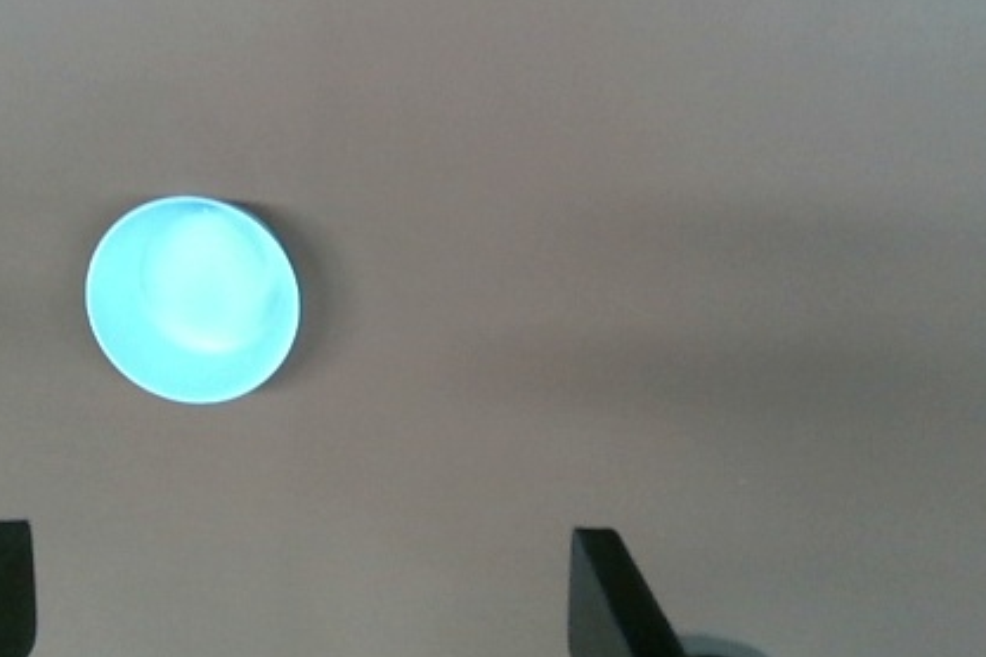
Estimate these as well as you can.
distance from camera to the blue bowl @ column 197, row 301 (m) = 0.55
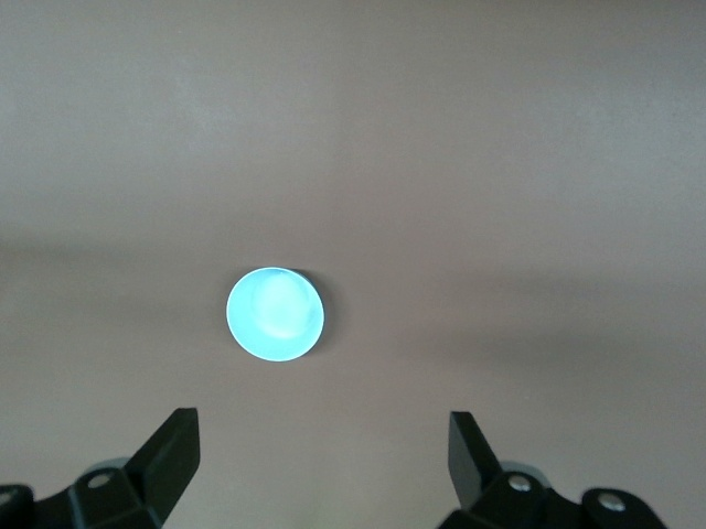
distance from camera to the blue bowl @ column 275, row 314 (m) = 0.56
